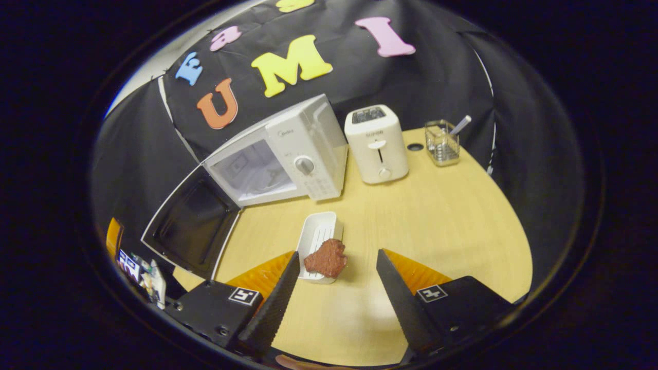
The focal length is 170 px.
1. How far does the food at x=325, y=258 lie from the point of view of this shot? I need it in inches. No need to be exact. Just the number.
8
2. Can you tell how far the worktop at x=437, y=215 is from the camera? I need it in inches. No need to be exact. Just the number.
11
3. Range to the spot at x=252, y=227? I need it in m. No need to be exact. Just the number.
0.46
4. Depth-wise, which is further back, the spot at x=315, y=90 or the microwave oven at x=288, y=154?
spot at x=315, y=90
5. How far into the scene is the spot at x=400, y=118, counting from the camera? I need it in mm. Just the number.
671
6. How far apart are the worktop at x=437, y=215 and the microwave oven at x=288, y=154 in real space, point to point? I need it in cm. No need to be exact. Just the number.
34
